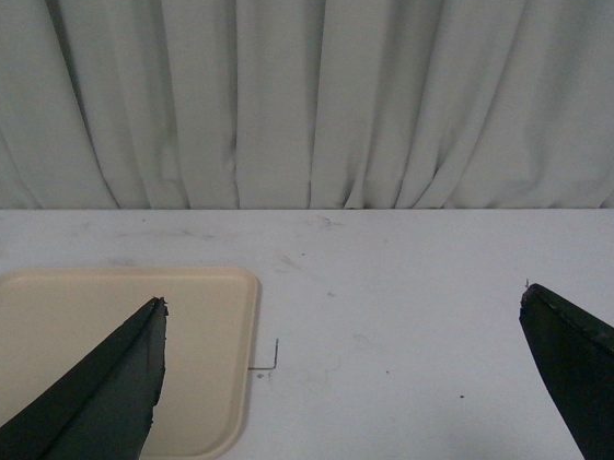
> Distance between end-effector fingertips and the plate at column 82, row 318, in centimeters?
43
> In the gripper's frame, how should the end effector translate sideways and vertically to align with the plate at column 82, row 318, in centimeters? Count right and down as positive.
[-23, 26]
